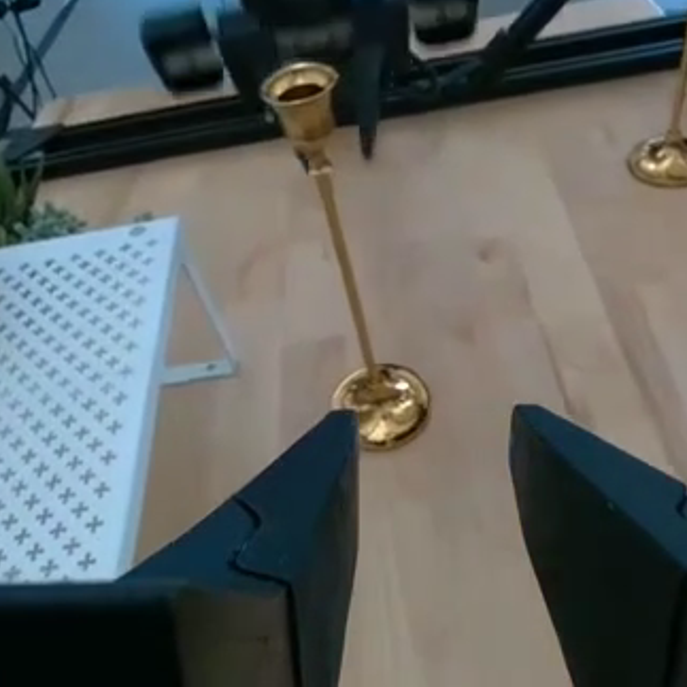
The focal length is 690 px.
**I need to know whether the tall gold stemmed candlestick holder at pixel 386,392 is less than 20 centimeters from the hand's fingertips. Write 1 for yes and 0 for no.**
0

